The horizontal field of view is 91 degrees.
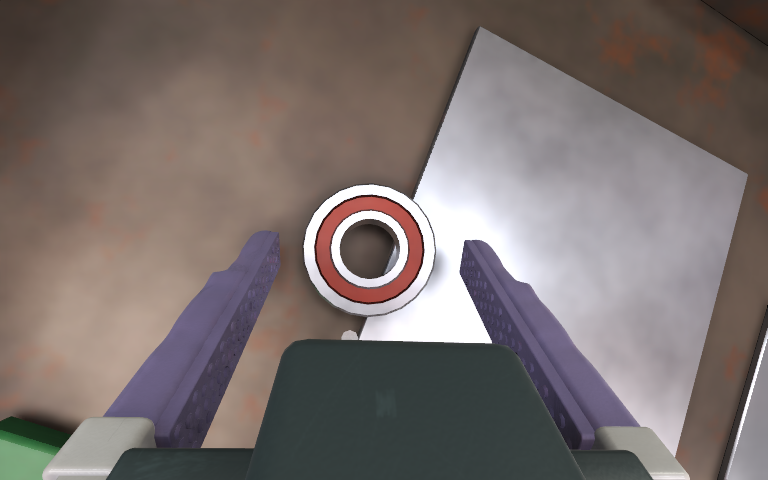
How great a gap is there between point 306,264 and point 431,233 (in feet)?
0.194

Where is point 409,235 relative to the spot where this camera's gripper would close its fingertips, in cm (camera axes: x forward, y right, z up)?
(0.8, 1.7, 0.8)

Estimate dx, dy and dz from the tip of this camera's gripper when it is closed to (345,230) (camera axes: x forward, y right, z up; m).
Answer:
(0.005, -0.012, 0.010)

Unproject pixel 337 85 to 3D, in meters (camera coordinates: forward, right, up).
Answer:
(0.195, -0.024, 0.080)

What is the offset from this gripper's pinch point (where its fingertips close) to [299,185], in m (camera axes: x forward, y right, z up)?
(0.020, -0.037, 0.033)

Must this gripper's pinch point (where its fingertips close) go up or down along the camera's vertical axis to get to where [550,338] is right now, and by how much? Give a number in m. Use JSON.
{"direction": "down", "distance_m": 0.022}

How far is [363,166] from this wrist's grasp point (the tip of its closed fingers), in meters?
0.052

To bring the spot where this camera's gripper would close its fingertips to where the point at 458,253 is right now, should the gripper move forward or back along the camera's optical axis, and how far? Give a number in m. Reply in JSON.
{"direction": "forward", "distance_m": 0.029}

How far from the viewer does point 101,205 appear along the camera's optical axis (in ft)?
0.555

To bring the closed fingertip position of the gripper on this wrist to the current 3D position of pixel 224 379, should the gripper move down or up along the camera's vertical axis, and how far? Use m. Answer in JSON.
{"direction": "down", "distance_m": 0.032}

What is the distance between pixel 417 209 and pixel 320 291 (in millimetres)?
58

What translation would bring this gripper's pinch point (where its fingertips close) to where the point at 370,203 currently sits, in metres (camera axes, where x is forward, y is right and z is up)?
(0.008, -0.001, 0.023)

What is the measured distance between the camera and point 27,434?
0.150 metres

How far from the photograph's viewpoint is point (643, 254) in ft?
0.727

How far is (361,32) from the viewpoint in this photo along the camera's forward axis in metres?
0.199

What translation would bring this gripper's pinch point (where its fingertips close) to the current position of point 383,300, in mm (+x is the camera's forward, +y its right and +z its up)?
(3, 5, -22)

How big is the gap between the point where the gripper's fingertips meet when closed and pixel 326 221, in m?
0.026

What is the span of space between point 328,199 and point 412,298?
0.059 meters

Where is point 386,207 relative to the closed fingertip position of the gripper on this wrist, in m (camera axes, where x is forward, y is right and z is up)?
(0.008, 0.006, 0.021)

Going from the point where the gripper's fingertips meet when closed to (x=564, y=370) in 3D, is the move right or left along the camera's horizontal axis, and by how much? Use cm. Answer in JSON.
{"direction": "right", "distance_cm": 4.9}
